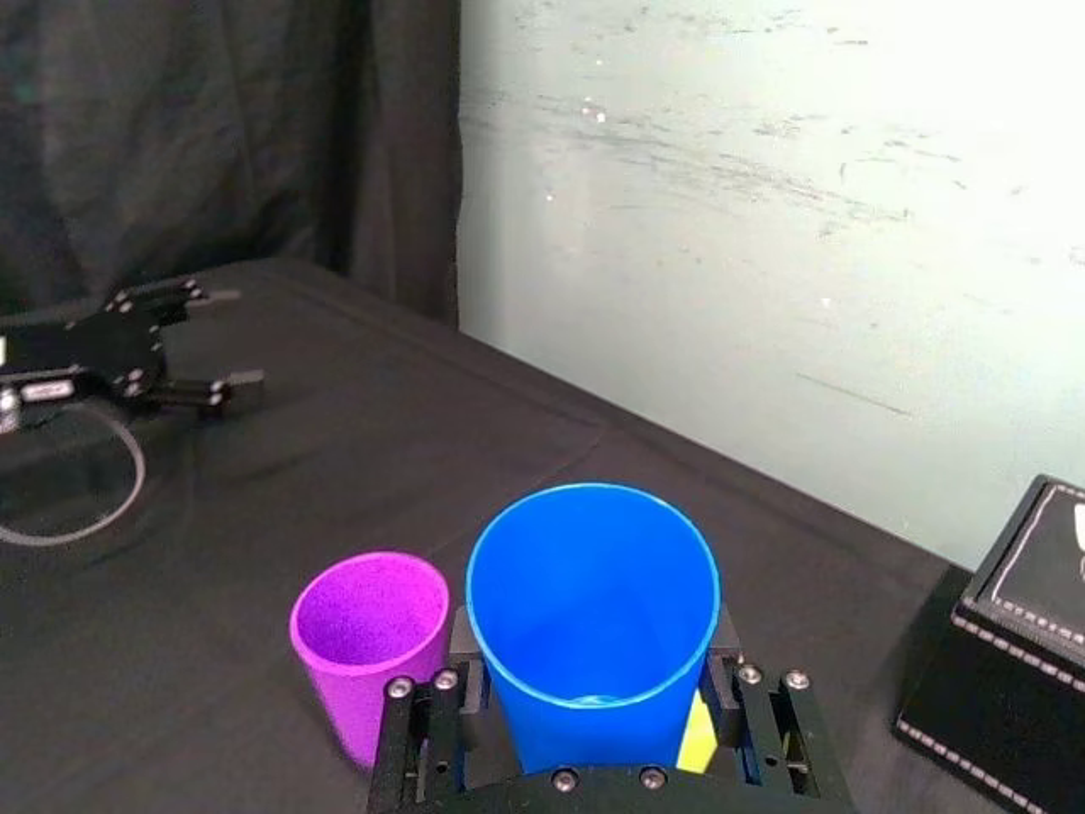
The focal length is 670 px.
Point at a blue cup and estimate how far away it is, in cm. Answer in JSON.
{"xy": [592, 619], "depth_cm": 19.8}
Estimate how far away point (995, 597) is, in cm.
27.0
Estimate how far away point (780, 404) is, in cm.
76.0
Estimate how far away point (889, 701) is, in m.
0.34
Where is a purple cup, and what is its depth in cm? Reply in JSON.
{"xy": [368, 645], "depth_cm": 32.4}
